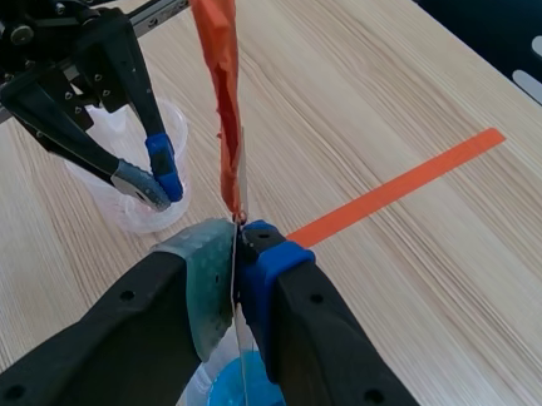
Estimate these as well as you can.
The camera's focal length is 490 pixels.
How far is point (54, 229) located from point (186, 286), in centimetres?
38.0
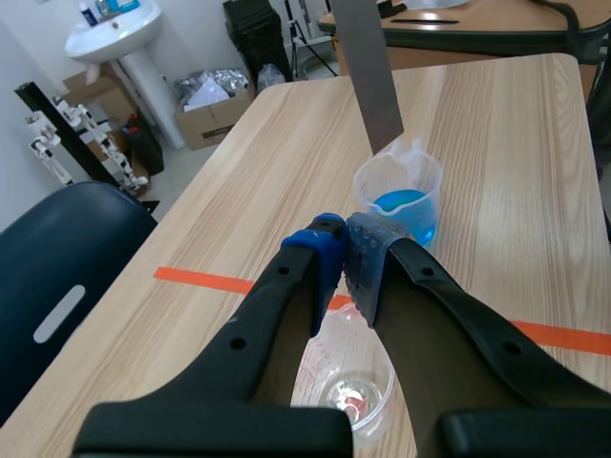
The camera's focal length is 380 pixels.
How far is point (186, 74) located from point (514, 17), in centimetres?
215.4
